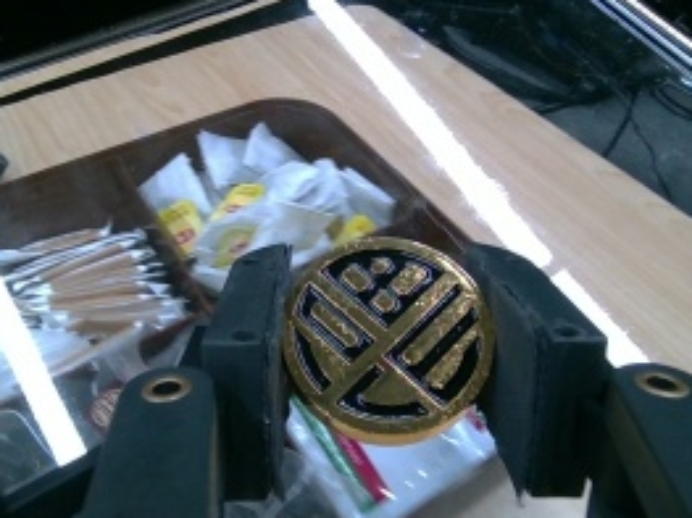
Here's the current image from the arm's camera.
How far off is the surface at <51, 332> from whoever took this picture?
approx. 25.3 cm
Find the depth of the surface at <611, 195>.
approx. 41.3 cm
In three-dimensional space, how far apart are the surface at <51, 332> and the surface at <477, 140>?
approx. 33.2 cm
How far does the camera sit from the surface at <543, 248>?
approx. 37.6 cm
